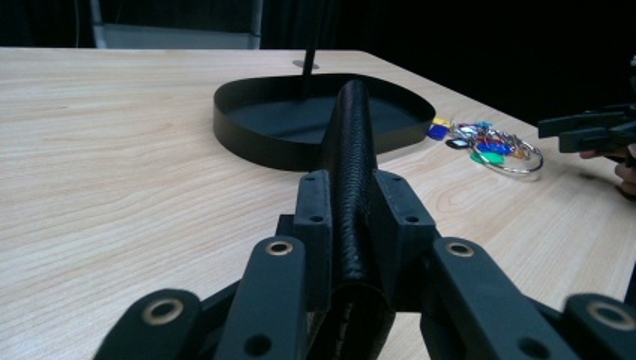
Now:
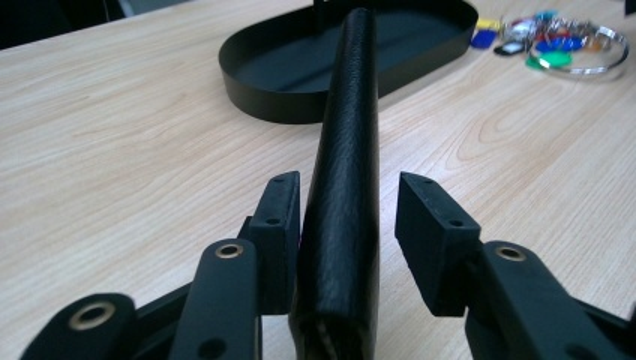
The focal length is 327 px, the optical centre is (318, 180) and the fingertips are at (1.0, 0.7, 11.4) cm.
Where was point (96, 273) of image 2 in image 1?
[48, 278]
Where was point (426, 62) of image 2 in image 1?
[394, 139]
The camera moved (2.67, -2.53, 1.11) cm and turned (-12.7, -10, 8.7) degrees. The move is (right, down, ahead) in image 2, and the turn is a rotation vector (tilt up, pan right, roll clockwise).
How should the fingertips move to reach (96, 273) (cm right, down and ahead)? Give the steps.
Same point in image 1: (48, 278)
Lens distortion: small
With the camera's turn undone = (48, 278) rotated by (12.7, 10, -8.7) degrees = (152, 226)
Parallax in x = 152 - 96 = 56 px
Pixels from centre = 152 - 318 = -166 px
Depth = (focal length * move right - pixels from centre * move ahead) / parallax = (327 * 2.67 - (-166) * 1.11) / 56 = (873.09 - (-184.26)) / 56 = 1057.35 / 56 = 18.9 cm
Right of the camera ≈ -13.0 cm
Down from the camera ≈ 5.5 cm
Offset = (right, down, depth) - fingertips = (-13.0, 5.5, 18.9) - (1.0, 0.7, 11.4) = (-14.0, 4.8, 7.5) cm
Between the fingers? no
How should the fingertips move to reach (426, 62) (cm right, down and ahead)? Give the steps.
Same point in image 1: (394, 139)
Lens distortion: small
With the camera's turn undone = (394, 139) rotated by (12.7, 10, -8.7) degrees = (450, 40)
Parallax in x = 450 - 426 = 24 px
Pixels from centre = 450 - 318 = 132 px
Depth = (focal length * move right - pixels from centre * move ahead) / parallax = (327 * 2.67 - 132 * 1.11) / 24 = (873.09 - 146.52) / 24 = 726.57 / 24 = 30.3 cm
Right of the camera ≈ 10.1 cm
Down from the camera ≈ -11.0 cm
Offset = (right, down, depth) - fingertips = (10.1, -11.0, 30.3) - (1.0, 0.7, 11.4) = (9.1, -11.7, 18.9) cm
Between the fingers? no
